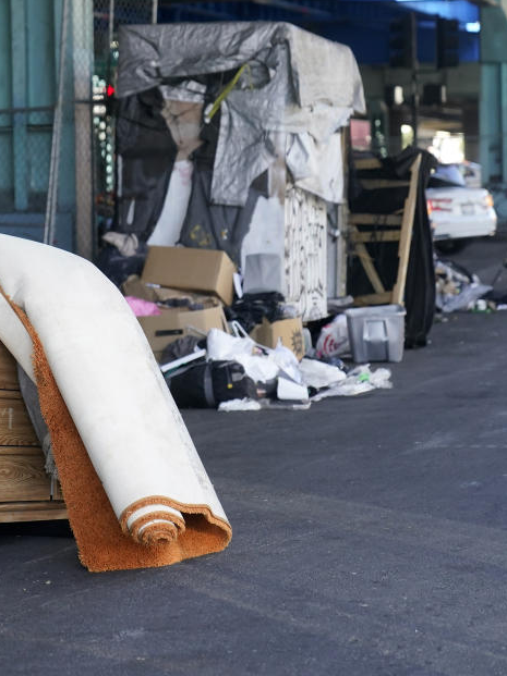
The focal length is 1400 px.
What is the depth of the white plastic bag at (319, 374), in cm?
1108.6
